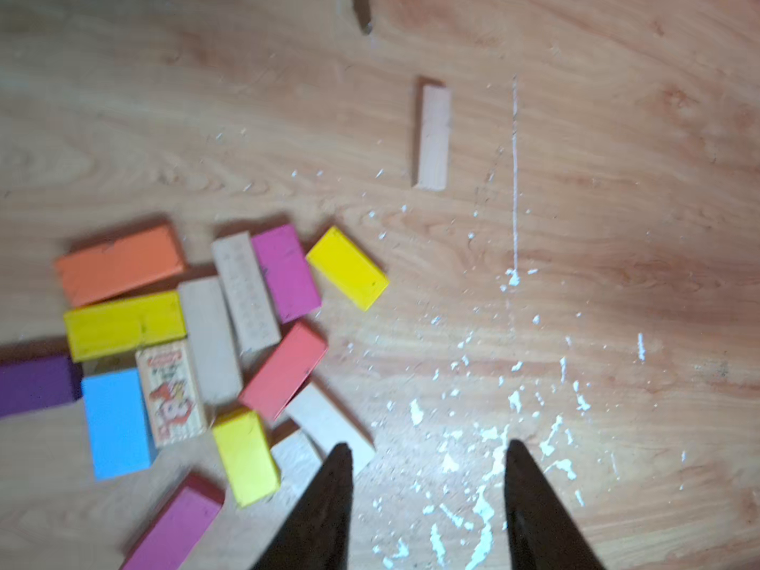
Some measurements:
Input: how far is the blue bar at <117, 423> away from the gripper tips
Report lengths in mm.
Output: 236
Input: Distance-wise, which is closer to the fingertips: the short yellow bar at <349, 269> or the purple bar at <3, 391>?
Output: short yellow bar
Input: Compute the distance along the gripper's forward axis from the finger tips to the magenta bar at <286, 273>. Report lengths in mm.
Output: 160
Input: How deep is the red bar at <284, 371> relative to the fingertips, in the gripper's pointing direction (mm)?
Output: 131
Input: would 79 millimeters of forward travel leave the gripper short of the orange bar at <119, 263>
Output: Yes.
